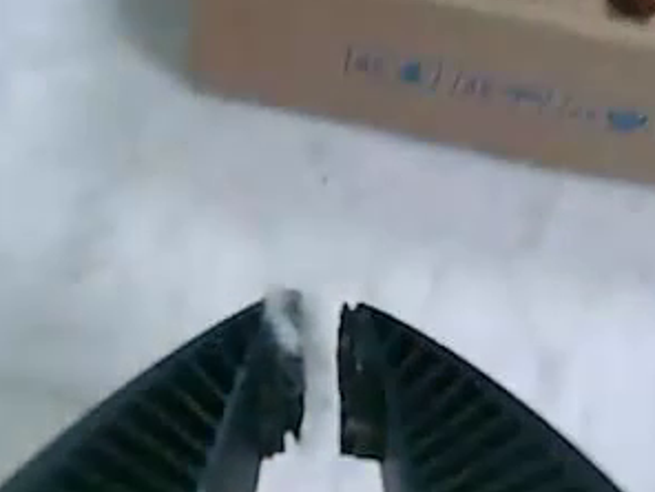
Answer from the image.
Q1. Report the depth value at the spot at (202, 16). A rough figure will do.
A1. 19 centimeters.

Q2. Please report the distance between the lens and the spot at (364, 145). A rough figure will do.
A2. 21 centimeters.

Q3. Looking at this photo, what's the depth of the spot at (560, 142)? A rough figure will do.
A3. 20 centimeters.

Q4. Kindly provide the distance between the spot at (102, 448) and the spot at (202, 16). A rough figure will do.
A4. 10 centimeters.

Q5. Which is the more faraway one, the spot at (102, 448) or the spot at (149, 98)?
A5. The spot at (149, 98).

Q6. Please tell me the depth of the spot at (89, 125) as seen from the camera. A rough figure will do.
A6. 21 centimeters.

